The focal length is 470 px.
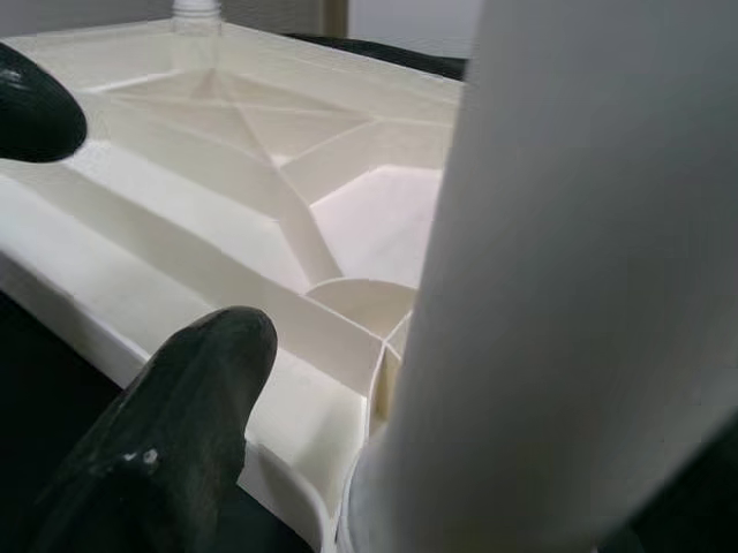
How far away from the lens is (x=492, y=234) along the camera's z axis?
0.055 m

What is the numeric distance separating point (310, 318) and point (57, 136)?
83 mm

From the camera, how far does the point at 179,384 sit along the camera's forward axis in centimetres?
6.6

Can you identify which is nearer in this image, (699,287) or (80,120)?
(699,287)

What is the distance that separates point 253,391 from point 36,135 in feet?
0.206

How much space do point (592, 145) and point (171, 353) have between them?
0.064 metres

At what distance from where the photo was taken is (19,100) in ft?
0.271

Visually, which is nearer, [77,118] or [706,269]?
[706,269]

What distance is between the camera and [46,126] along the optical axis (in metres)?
0.086

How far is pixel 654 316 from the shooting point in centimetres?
5.5

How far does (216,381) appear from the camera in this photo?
6.9 centimetres

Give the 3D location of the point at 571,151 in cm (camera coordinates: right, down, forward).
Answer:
(2.1, -1.3, 4.9)

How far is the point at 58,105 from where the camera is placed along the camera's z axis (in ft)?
0.291

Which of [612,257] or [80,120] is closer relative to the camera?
[612,257]

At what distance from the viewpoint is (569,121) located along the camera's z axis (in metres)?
0.048

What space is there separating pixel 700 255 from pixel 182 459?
0.065 metres

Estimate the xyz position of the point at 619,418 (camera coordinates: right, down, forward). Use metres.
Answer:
(0.034, 0.020, 0.063)

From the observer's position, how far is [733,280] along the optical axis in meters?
0.051

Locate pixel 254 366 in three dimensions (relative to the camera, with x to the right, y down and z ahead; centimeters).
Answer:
(-2.0, 1.6, 8.0)

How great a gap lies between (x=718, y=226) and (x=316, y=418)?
11.0 centimetres
